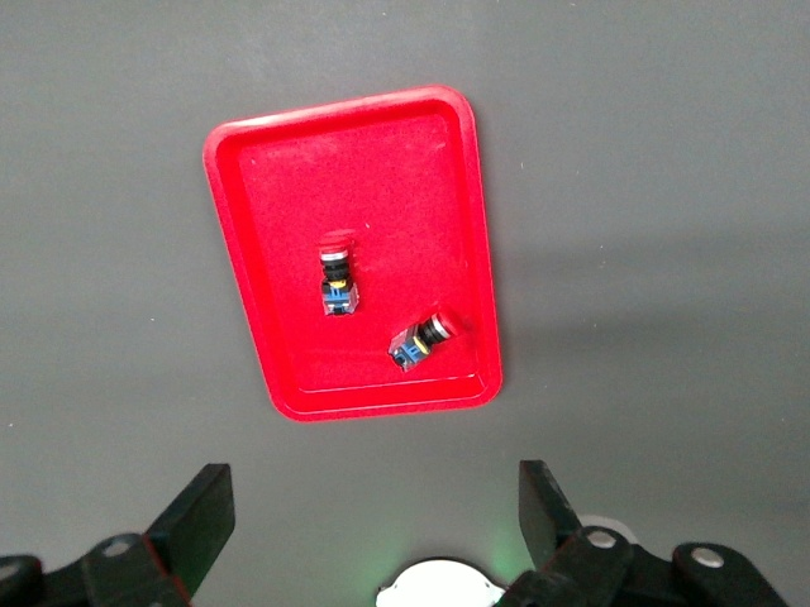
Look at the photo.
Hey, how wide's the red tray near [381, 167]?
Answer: Roughly 267mm
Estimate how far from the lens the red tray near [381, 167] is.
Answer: Roughly 492mm
